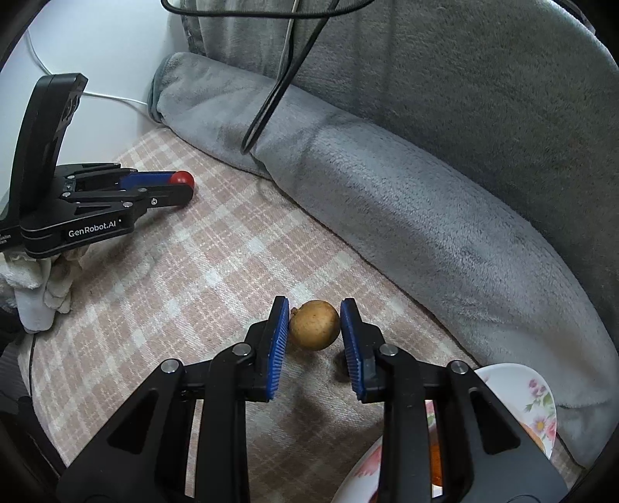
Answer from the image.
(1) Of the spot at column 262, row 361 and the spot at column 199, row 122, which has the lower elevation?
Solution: the spot at column 199, row 122
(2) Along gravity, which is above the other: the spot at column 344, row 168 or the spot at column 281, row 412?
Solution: the spot at column 344, row 168
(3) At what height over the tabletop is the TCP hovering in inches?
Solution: 0.8 inches
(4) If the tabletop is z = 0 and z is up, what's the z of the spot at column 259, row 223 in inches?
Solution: 0.0 inches
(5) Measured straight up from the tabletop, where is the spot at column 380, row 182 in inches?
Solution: 2.3 inches
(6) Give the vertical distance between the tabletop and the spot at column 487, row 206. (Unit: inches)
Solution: 2.8 inches
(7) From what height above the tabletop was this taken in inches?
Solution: 5.9 inches
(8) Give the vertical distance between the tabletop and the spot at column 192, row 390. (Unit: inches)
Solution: 2.7 inches
